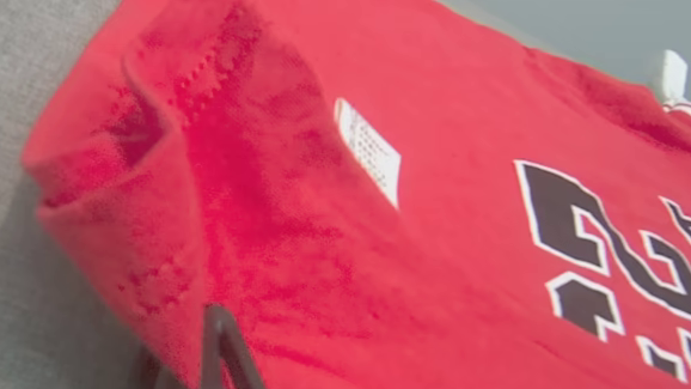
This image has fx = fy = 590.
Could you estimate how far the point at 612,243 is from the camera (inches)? Its depth is about 8.4 in.
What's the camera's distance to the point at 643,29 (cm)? It's about 72.2 cm away.
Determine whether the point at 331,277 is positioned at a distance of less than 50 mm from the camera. no
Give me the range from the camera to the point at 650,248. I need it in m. The point at 650,248 sits about 0.228 m away.
